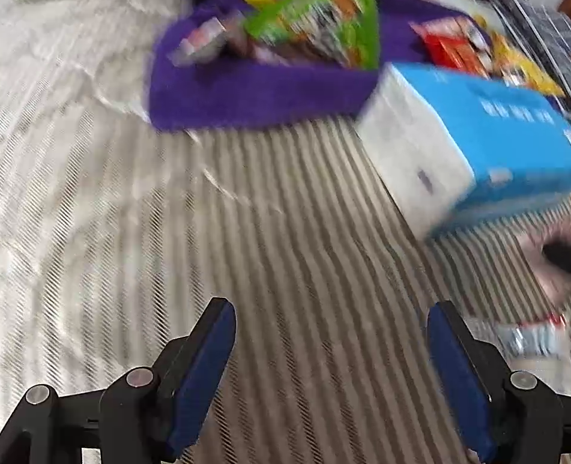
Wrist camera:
closer to camera: pixel x=73, y=383 or the purple towel at x=259, y=97? pixel x=73, y=383
How far does the camera sit from pixel x=82, y=263? 0.146 m
Which sits further from the lens, pixel x=366, y=131 or pixel x=328, y=346? pixel x=366, y=131
I need to know which of pixel x=356, y=52 and the striped bed at x=96, y=235 is farther from the camera. pixel x=356, y=52
Give me the range from the camera to pixel x=385, y=80. 0.190 m
please estimate depth for pixel x=456, y=380 0.081 m
